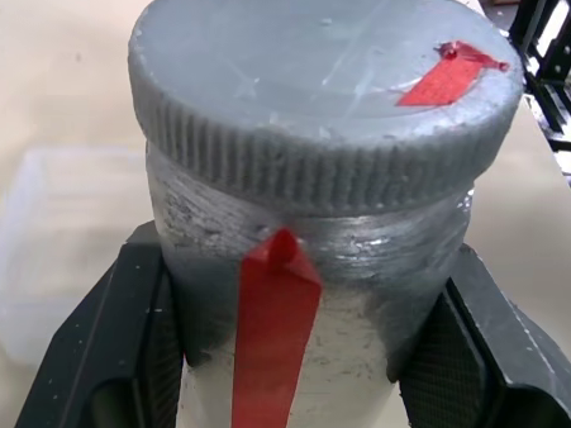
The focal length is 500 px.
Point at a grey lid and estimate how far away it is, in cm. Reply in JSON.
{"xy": [270, 70], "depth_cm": 5.8}
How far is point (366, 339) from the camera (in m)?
0.065
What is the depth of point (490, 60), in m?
0.062
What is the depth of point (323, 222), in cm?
5.5
